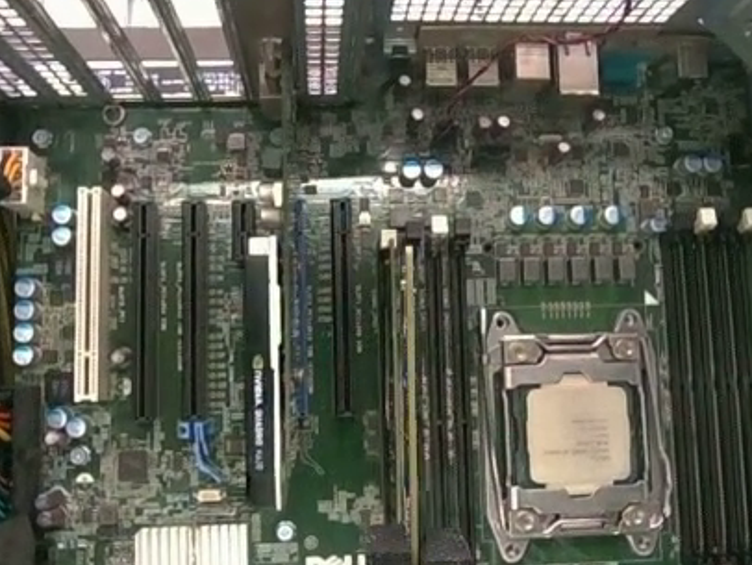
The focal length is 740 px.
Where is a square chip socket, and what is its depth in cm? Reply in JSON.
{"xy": [578, 467], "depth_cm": 30.2}
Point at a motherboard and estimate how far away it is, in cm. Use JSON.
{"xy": [549, 288], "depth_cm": 31.6}
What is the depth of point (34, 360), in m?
0.295
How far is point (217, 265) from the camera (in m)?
0.308
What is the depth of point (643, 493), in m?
0.304
